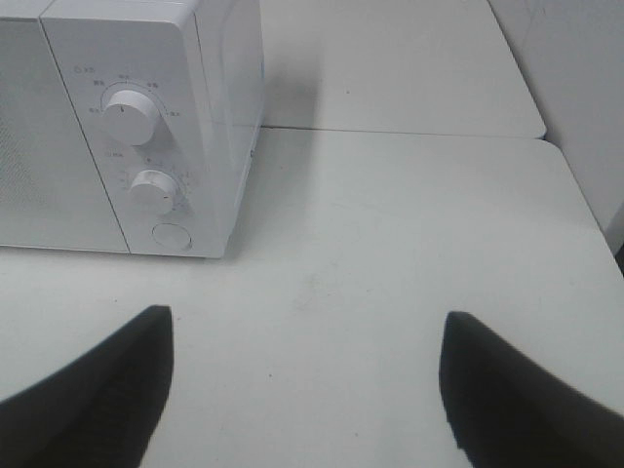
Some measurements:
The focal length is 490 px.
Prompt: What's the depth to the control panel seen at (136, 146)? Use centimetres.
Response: It's about 38.4cm away.

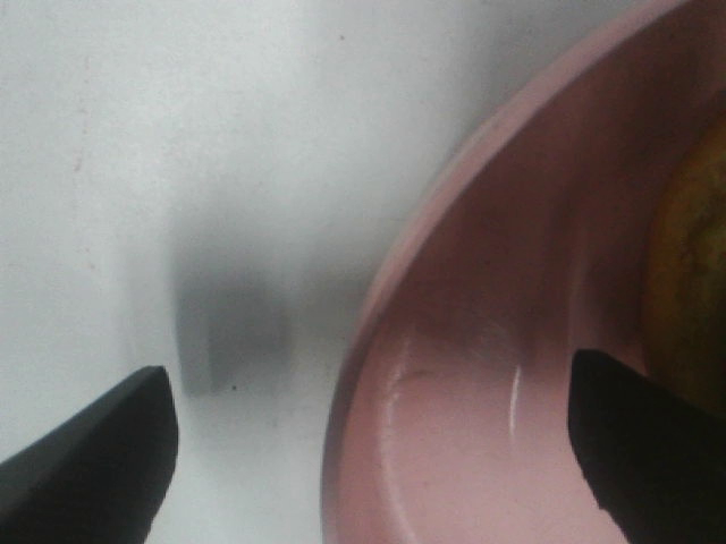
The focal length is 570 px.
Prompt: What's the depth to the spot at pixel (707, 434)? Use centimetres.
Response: It's about 9.1cm away.

